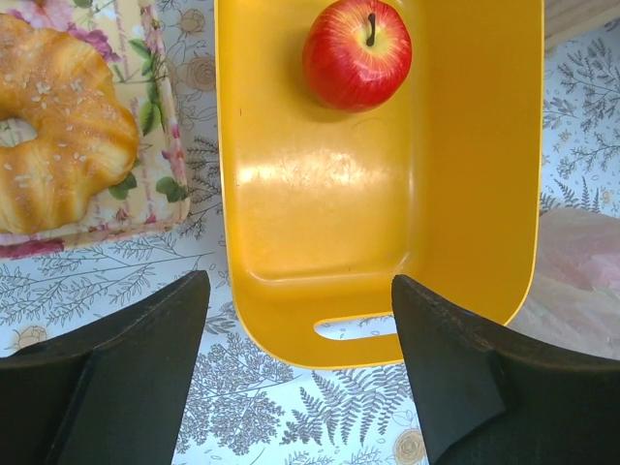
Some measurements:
point (572, 35) or point (144, 102) farther away	Point (572, 35).
distance point (188, 433) to point (572, 35)	479 mm.
straight-line distance point (60, 174) to point (207, 153)	105 mm.
estimated depth of point (188, 433)	310 mm.
point (330, 333) → point (290, 237) length	96 mm.
point (207, 153) range from camera	300 mm.
